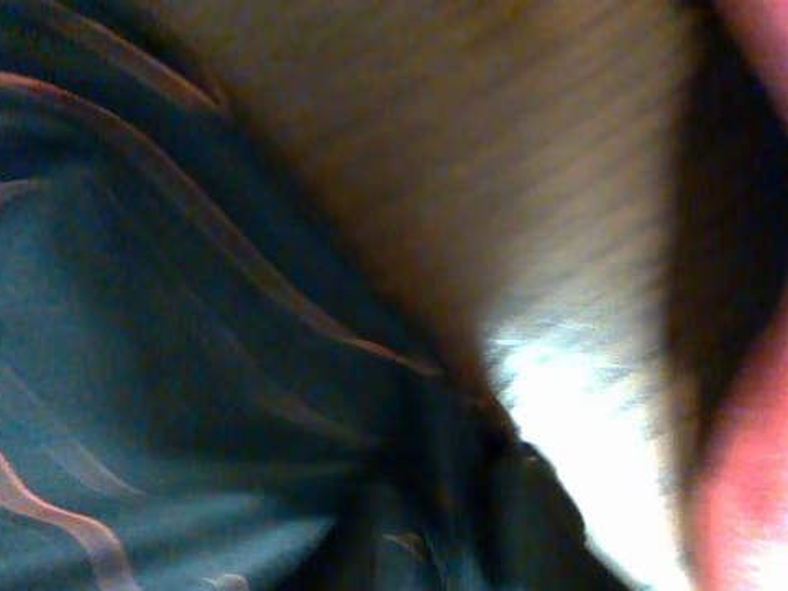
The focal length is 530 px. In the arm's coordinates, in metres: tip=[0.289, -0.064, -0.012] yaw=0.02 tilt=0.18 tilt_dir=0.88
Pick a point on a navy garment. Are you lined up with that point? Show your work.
Navy garment: pixel (202, 429)
Spot straight below the gripper: (442, 488)
Error right in the image: about -0.039 m
Error up in the image: about 0.014 m
Image right, in the arm's axes = (cos(yaw), sin(yaw)) = (cos(0.02), sin(0.02)) = (1.000, 0.020)
Image up, in the arm's axes = (-sin(yaw), cos(yaw)) = (-0.020, 1.000)
Move = error right * image right + error up * image up = -0.039 * (1.000, 0.020) + 0.014 * (-0.020, 1.000) = (-0.039, 0.013) m
Target = tip + move = (0.289, -0.064) + (-0.039, 0.013) = (0.250, -0.051) m
Length of the move = sqrt((-0.039)^2 + 0.013^2) = 0.041 m
Lined up (within 0.02 m)? 0.041 >= 0.02, so no
